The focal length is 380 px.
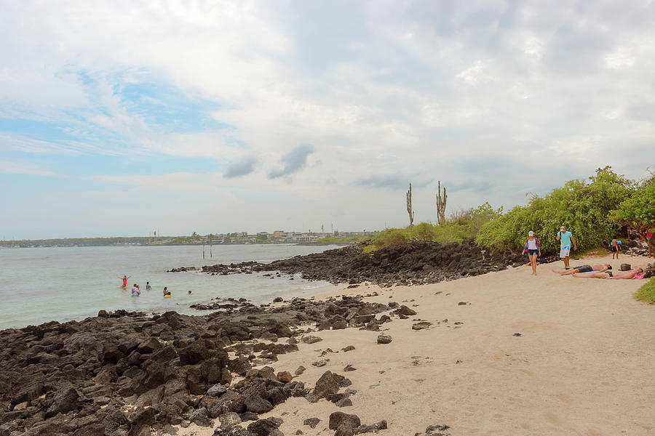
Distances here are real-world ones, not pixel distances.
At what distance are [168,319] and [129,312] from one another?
21.8ft

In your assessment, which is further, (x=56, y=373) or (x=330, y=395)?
(x=56, y=373)

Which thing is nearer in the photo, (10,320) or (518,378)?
(518,378)

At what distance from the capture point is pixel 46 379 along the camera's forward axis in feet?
25.8

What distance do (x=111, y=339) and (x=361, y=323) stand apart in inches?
278

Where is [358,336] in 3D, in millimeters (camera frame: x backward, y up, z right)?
(-9703, -2989, 782)

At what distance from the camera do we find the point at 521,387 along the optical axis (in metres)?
5.48

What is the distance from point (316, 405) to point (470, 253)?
2149 centimetres

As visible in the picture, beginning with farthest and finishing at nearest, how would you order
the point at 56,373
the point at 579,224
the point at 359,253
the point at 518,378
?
1. the point at 359,253
2. the point at 579,224
3. the point at 56,373
4. the point at 518,378

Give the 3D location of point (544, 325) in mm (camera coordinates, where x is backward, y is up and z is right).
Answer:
(-8648, -2434, 4877)

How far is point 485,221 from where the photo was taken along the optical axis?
34.6 m

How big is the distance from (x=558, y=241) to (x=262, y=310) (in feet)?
48.5

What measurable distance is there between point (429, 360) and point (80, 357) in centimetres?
838

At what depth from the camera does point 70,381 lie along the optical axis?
25.6 feet

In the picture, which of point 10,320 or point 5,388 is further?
point 10,320

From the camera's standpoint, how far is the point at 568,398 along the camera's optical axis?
5.03 meters

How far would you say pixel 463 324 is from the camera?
9.79m

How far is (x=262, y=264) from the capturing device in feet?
161

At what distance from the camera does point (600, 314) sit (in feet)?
29.9

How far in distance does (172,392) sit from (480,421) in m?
4.94

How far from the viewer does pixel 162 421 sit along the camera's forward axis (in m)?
5.74

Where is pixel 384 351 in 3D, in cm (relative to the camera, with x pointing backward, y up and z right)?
(-804, -280, 120)

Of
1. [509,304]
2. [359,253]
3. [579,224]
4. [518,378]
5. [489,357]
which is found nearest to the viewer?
[518,378]
